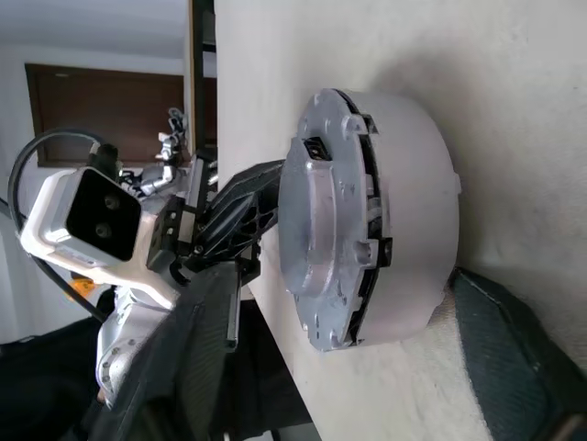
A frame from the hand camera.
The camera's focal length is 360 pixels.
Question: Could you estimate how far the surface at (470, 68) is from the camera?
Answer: 94 millimetres

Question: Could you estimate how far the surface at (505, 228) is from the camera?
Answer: 88 millimetres

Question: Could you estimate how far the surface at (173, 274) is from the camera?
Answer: 182 millimetres

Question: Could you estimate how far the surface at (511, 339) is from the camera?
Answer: 70 millimetres

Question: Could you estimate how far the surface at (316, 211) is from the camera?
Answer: 95 millimetres

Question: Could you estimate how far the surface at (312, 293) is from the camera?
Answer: 108 millimetres

